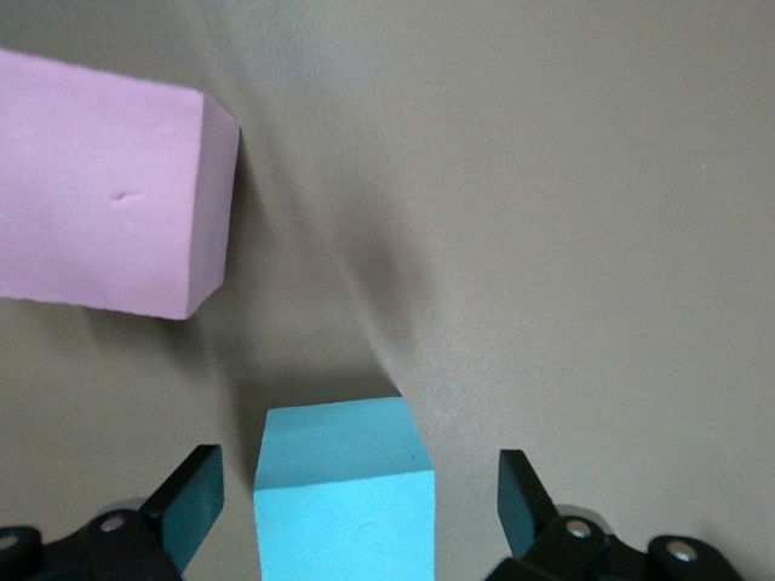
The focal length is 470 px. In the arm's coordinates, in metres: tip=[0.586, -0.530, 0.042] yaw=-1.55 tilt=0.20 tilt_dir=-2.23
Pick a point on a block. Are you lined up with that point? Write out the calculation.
Block: pixel (116, 164)
Spot straight below the gripper: (361, 473)
Offset right in the picture ≈ -0.061 m
Offset up in the picture ≈ 0.105 m
Picture right, in the arm's axes = (cos(yaw), sin(yaw)) = (cos(-1.55), sin(-1.55)) = (0.021, -1.000)
Picture up, in the arm's axes = (-sin(yaw), cos(yaw)) = (1.000, 0.021)
Move = offset right * picture right + offset up * picture up = -0.061 * (0.021, -1.000) + 0.105 * (1.000, 0.021) = (0.104, 0.063) m
Goal = tip + move = (0.586, -0.530) + (0.104, 0.063) = (0.690, -0.467) m
Distance to move = sqrt(0.104^2 + 0.063^2) = 0.122 m
Lined up (within 0.02 m)? 0.122 >= 0.02, so no
